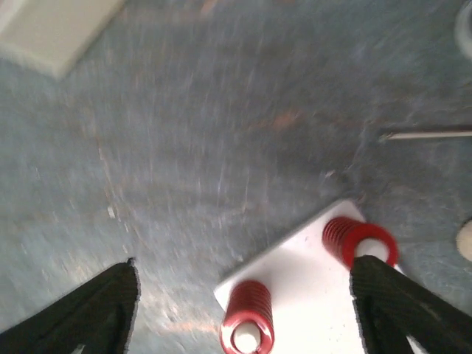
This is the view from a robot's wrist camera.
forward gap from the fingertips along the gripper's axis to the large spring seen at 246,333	24 mm
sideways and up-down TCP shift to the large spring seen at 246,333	5 mm right and 67 mm down
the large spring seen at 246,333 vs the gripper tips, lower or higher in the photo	lower
